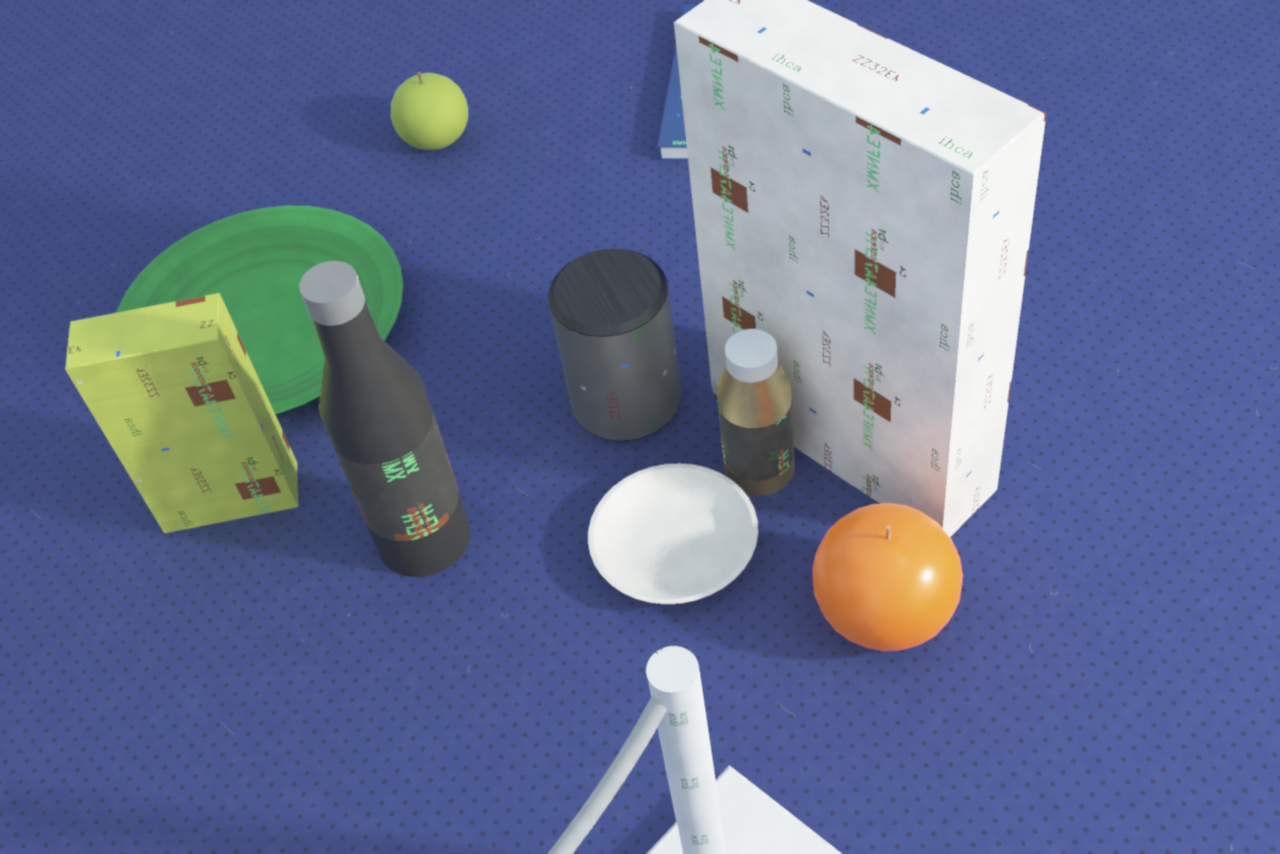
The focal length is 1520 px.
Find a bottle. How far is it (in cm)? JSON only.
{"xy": [384, 431], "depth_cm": 83.3}
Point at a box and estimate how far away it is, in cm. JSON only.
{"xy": [184, 411], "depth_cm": 89.9}
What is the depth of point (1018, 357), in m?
1.00
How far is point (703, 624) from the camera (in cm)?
89.8
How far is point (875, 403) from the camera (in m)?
0.87
